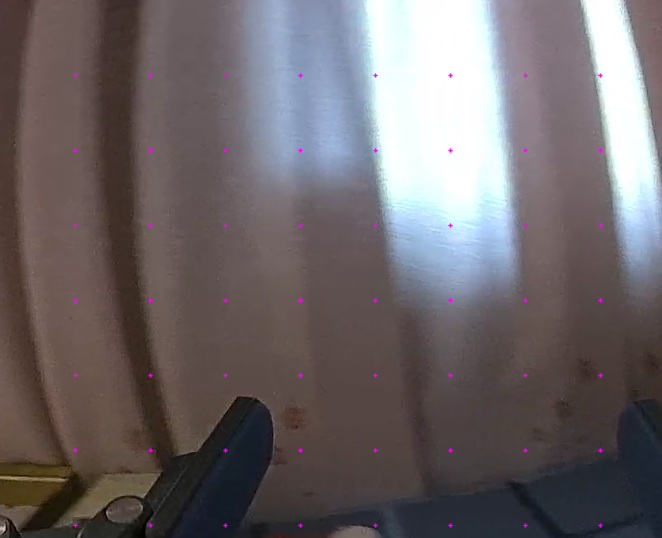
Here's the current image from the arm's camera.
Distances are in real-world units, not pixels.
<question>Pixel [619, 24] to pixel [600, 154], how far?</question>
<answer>They're about 11.8 cm apart.</answer>
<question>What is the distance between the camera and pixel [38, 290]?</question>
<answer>About 36.6 cm.</answer>
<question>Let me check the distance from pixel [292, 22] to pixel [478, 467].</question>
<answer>Close to 37.9 cm.</answer>
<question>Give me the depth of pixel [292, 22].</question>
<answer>I'd say 35.0 cm.</answer>
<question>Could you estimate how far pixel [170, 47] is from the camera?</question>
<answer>About 36.1 cm.</answer>
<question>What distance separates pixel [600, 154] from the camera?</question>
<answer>I'd estimate 35.9 cm.</answer>
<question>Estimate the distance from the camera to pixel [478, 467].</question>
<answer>Somewhere near 39.4 cm.</answer>
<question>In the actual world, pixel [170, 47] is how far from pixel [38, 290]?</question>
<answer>About 21.1 cm apart.</answer>
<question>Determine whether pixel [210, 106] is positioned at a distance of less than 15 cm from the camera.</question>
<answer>nope</answer>
